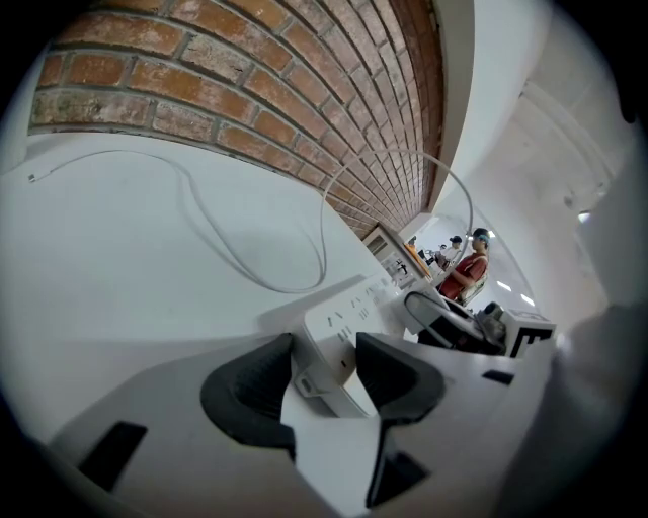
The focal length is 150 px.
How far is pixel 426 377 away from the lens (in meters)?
0.042

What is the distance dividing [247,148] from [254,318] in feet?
1.162

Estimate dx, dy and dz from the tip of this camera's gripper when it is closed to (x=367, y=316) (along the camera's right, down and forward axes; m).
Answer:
(0.027, -0.006, 0.014)

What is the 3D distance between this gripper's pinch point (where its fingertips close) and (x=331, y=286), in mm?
89

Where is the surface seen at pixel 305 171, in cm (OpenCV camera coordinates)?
(-6.1, -27.2, 42.5)

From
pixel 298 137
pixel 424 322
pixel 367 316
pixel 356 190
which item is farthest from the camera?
pixel 356 190

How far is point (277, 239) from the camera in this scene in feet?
0.615

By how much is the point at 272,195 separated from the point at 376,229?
4.066 ft

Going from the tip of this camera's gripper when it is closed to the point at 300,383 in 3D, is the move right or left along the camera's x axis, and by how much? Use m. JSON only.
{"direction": "left", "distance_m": 0.027}

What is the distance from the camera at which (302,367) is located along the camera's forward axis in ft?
0.299

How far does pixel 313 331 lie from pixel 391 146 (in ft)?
2.480

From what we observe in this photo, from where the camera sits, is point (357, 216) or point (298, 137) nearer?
point (298, 137)

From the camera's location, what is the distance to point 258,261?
14.3 centimetres

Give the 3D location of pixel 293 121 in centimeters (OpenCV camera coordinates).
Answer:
(-7.4, -31.8, 27.6)

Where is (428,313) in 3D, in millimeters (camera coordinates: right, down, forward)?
(114, 58, 146)

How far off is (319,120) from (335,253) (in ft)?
1.125

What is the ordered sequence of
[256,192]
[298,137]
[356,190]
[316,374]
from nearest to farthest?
1. [316,374]
2. [256,192]
3. [298,137]
4. [356,190]

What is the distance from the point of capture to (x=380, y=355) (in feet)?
0.227

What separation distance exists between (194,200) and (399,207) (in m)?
1.577

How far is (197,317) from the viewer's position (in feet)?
0.254

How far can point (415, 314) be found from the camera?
0.515 ft

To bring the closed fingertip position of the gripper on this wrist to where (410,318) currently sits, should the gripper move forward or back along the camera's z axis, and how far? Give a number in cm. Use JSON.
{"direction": "forward", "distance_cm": 5.6}

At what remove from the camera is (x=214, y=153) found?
0.743 ft

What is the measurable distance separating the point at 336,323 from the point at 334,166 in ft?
1.720

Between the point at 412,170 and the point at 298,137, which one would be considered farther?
the point at 412,170

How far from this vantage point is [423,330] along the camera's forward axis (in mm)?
152

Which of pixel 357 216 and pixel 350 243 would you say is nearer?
pixel 350 243
